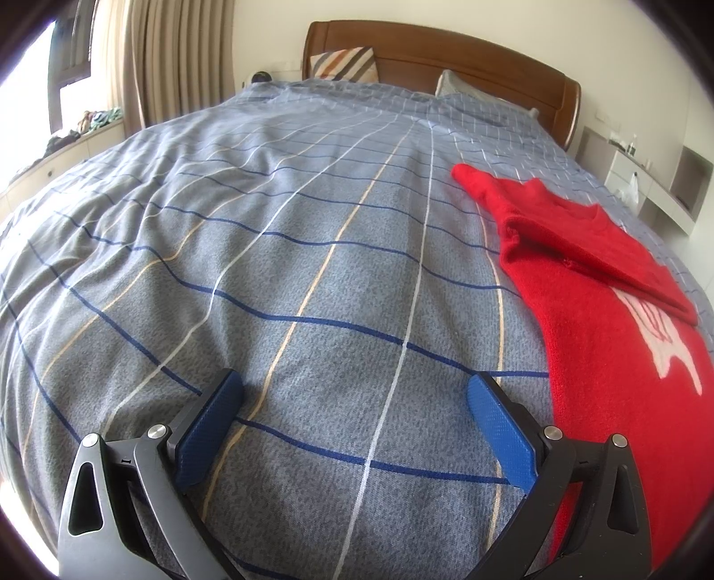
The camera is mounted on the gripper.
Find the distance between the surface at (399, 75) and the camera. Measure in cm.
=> Around 119.9 cm
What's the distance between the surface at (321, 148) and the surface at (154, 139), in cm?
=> Around 35.5 cm
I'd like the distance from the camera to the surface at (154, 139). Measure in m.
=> Around 0.347 m
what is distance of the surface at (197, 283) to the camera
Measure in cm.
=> Around 12.2 cm
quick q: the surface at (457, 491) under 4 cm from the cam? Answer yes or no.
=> No
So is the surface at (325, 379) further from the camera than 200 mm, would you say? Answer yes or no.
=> No
